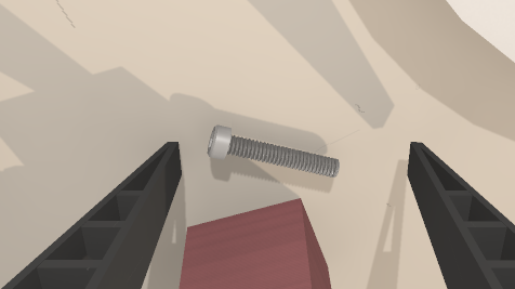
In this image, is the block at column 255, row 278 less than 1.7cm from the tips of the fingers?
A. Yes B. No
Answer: B.
